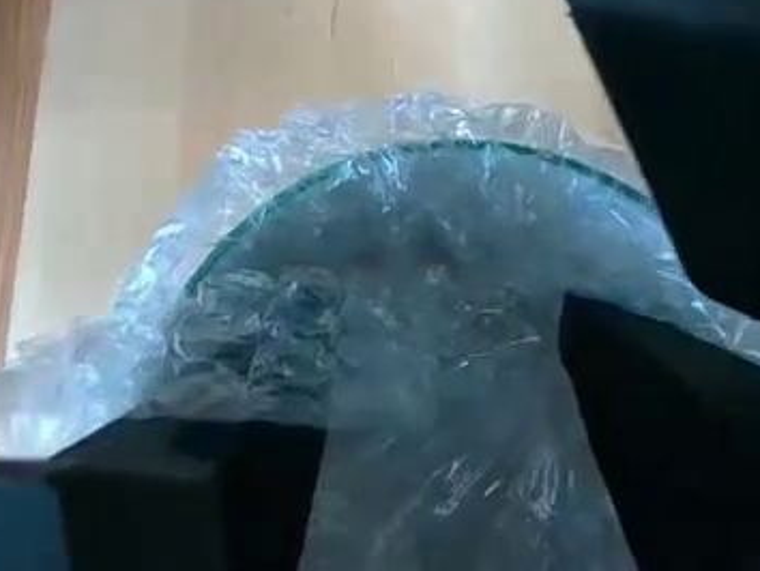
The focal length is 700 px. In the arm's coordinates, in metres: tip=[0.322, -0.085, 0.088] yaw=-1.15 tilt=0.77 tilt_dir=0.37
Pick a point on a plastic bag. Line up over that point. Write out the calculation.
Plastic bag: pixel (342, 295)
Spot straight below the gripper: (452, 314)
Gap right in the picture ≈ -0.017 m
Gap up in the picture ≈ 0.001 m
Picture right, in the arm's axes = (cos(yaw), sin(yaw)) = (cos(-1.15), sin(-1.15)) = (0.408, -0.913)
Picture up, in the arm's axes = (-sin(yaw), cos(yaw)) = (0.913, 0.408)
Move = gap right × picture right + gap up × picture up = -0.017 × (0.408, -0.913) + 0.001 × (0.913, 0.408) = (-0.006, 0.016) m
Goal = tip + move = (0.322, -0.085) + (-0.006, 0.016) = (0.316, -0.069) m
Distance to move = √((-0.006)² + 0.016²) = 0.017 m
Lined up to begin with (within 0.02 m)? 0.017 < 0.02, so yes
